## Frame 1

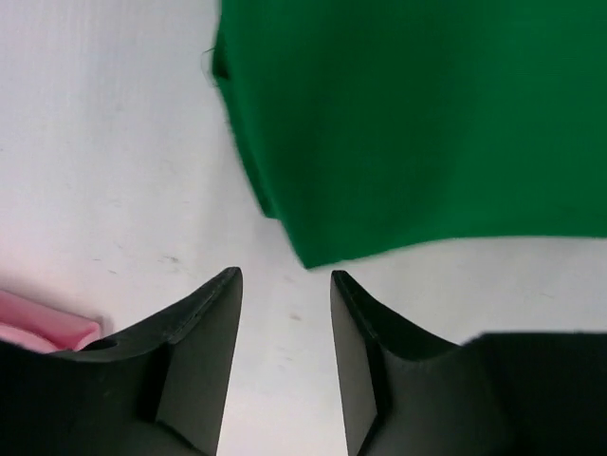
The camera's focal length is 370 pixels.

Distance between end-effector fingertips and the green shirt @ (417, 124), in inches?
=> 3.5 inches
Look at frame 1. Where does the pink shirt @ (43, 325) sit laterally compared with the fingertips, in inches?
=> 6.4 inches to the left
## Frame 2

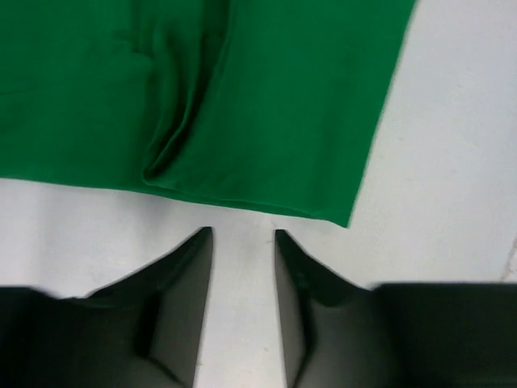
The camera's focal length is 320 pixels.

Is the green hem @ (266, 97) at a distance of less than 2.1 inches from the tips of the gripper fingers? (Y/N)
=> N
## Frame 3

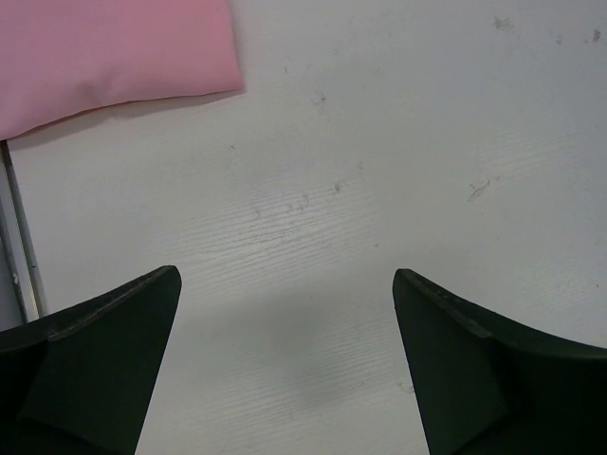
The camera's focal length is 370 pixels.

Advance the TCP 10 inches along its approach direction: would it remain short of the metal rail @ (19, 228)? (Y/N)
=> N
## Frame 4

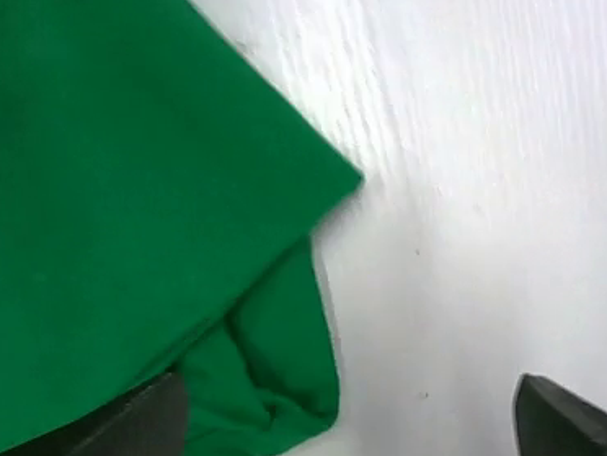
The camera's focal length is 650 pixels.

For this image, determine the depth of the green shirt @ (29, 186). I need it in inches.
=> 8.6 inches
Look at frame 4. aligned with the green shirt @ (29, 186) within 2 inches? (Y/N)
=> N
